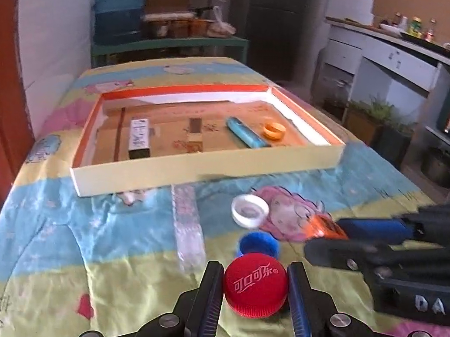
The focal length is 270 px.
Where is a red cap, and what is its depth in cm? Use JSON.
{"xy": [256, 283], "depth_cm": 10.7}
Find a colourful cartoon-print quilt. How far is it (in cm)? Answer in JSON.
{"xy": [72, 265], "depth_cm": 16.3}
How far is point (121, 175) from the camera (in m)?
0.223
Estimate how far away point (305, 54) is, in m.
2.349
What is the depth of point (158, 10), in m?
1.050
